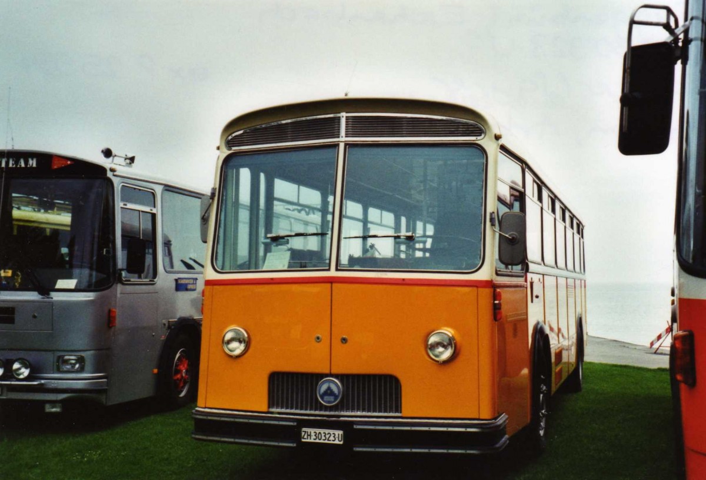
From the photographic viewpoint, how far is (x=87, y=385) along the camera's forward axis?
7719mm

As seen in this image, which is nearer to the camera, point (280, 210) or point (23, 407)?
point (280, 210)

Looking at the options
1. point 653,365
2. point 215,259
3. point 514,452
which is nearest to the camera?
point 215,259

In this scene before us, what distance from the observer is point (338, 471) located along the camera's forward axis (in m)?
6.48

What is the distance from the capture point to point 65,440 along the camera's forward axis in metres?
7.79

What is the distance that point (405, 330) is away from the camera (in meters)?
5.31

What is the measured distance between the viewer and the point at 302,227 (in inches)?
226

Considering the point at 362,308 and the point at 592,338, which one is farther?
the point at 592,338

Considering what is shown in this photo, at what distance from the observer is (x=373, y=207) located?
5.54 meters

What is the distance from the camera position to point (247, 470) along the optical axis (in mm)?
6566

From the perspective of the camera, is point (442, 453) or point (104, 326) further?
point (104, 326)

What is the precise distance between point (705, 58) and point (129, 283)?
256 inches

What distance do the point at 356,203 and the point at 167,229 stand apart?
4573 mm

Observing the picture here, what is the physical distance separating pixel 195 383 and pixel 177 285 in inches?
55.3

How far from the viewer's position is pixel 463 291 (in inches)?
209

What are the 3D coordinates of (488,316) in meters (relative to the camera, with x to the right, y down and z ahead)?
(0.97, 0.54, 5.27)

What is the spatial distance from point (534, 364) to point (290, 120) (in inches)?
123

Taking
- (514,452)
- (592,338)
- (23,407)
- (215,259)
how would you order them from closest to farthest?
(215,259)
(514,452)
(23,407)
(592,338)

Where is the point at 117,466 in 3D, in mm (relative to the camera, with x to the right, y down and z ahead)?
(-2122, 2043, 6664)

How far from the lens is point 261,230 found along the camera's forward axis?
5930 millimetres

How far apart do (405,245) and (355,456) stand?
1985 mm

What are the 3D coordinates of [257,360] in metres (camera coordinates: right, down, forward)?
(-0.72, 0.91, 5.57)

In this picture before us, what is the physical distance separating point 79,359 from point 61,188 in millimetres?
1892
